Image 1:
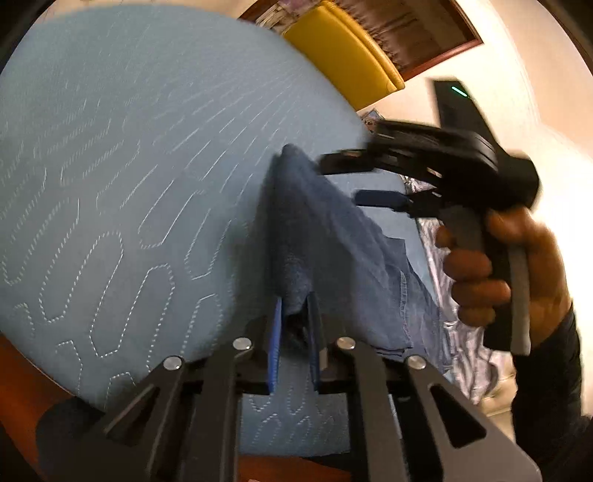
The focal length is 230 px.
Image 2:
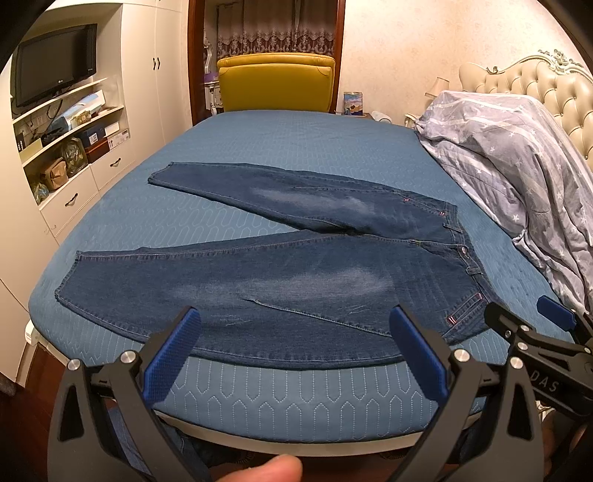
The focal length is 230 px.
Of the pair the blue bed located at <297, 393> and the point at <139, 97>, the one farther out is the point at <139, 97>.
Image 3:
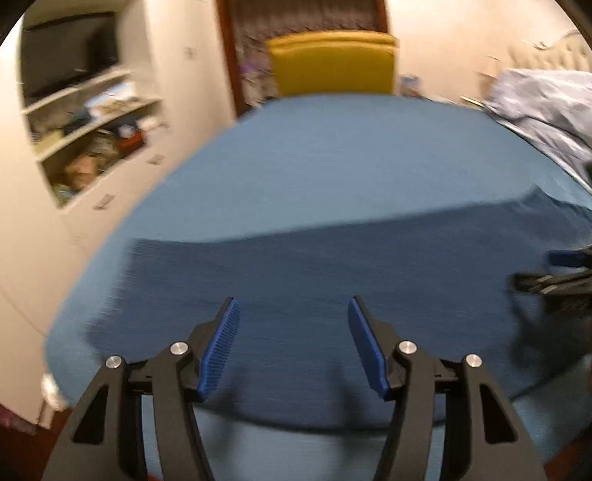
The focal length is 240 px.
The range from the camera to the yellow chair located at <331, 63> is 1.23 m.
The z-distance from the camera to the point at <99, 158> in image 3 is 1.07 m.
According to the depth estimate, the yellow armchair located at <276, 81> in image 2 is 1.32 m from the camera.
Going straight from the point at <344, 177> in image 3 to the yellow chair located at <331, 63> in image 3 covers 1.29 m.
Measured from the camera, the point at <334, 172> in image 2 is 0.72 m away.
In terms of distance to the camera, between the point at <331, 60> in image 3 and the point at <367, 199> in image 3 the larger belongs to the point at <331, 60> in image 3.
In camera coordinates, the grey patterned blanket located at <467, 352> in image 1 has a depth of 0.72 m.
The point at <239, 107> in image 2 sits 1.52 m from the camera.
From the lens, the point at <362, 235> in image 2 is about 0.47 m away.
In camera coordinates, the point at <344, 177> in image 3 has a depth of 0.46 m.
